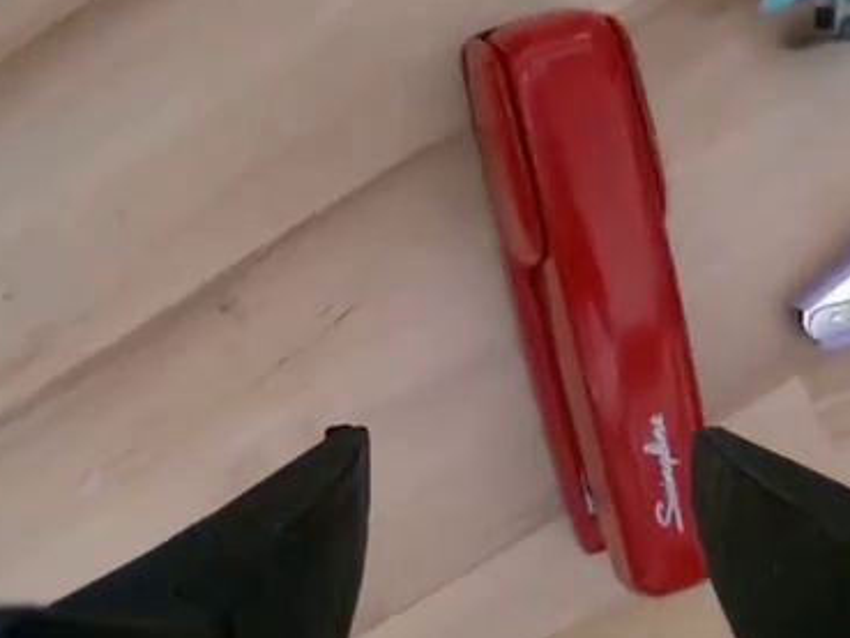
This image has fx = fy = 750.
(1) Which side of the image centre has room free of the red stapler, right or left?
Solution: left
(2) Is the red stapler's pixel x-coordinate less than half the image width?
Solution: no
